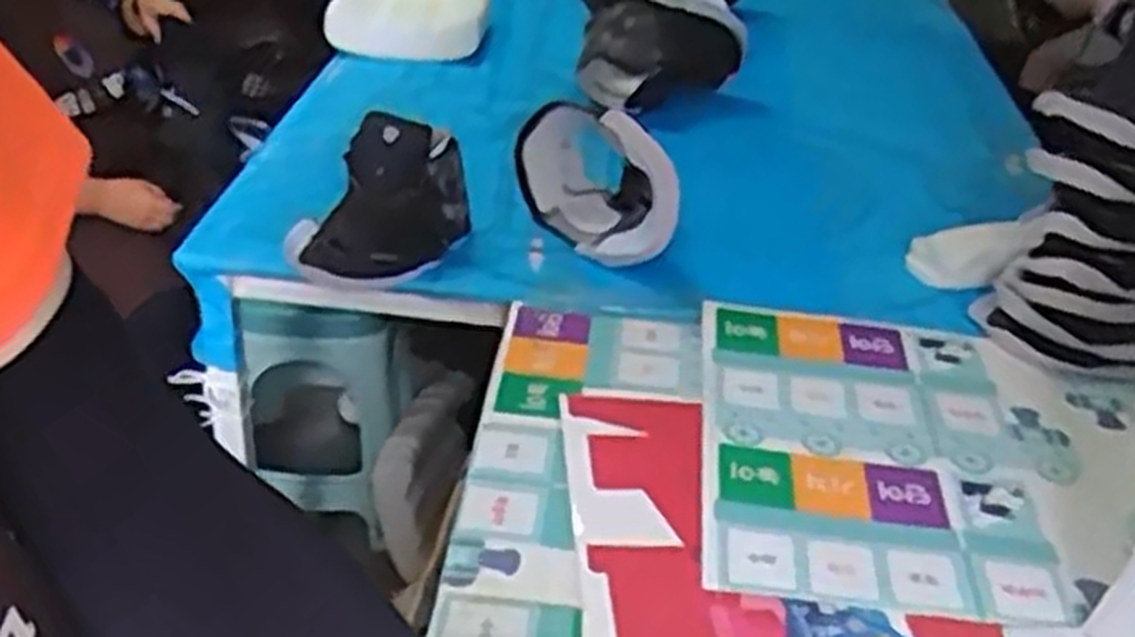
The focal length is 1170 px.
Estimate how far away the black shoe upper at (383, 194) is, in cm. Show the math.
Opposite edges: (288, 232), (469, 231)
Real span: about 21.7 cm
Apparent span = sqrt((469 - 288)^2 + (232 - 231)^2) = 181 px
Depth = focal length * real span / apparent span = 1170 * 21.7 / 181 = 140.3 cm
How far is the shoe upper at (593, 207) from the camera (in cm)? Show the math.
Opposite edges: (609, 109), (609, 267)
Real span: about 19.8 cm
Apparent span = 267 - 109 = 158 px
Depth = focal length * real span / apparent span = 1170 * 19.8 / 158 = 146.6 cm
